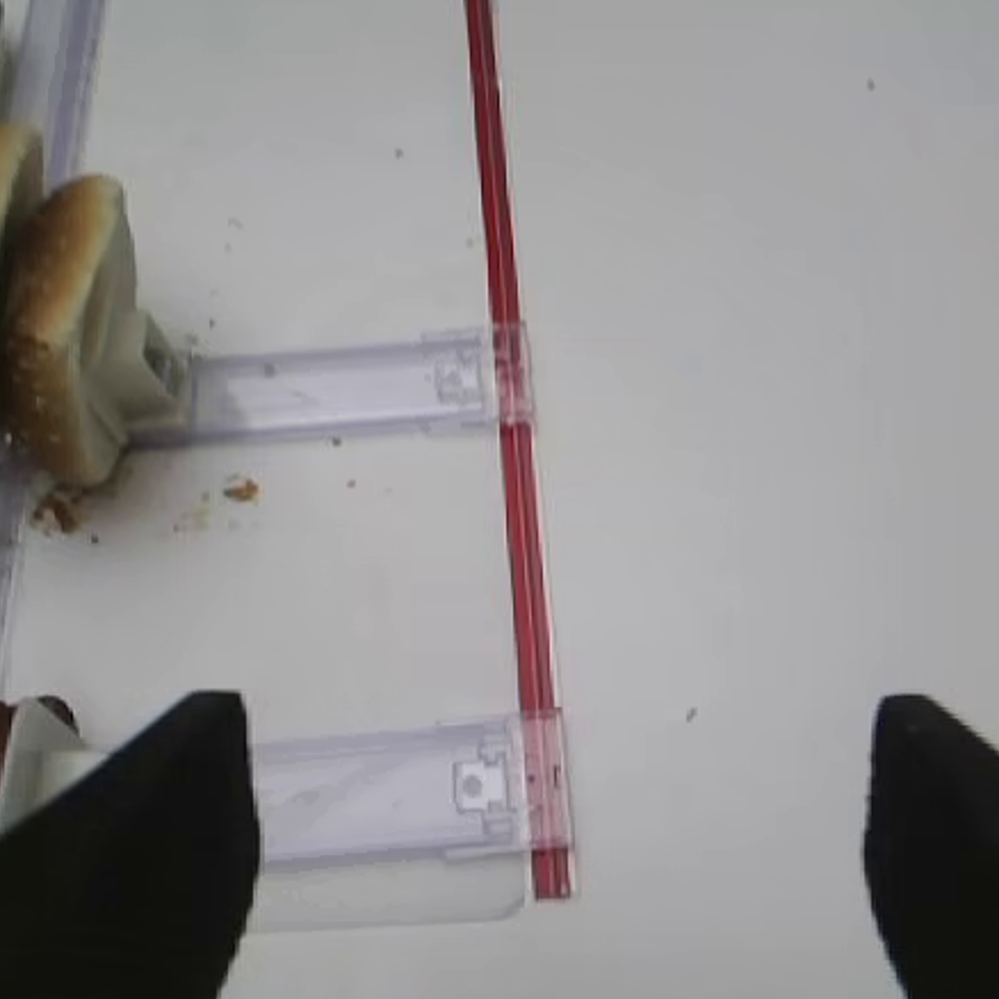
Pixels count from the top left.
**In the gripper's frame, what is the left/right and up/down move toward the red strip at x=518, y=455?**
left: 0.5 inches, then down: 2.2 inches

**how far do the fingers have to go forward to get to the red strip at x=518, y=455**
about 9.6 inches

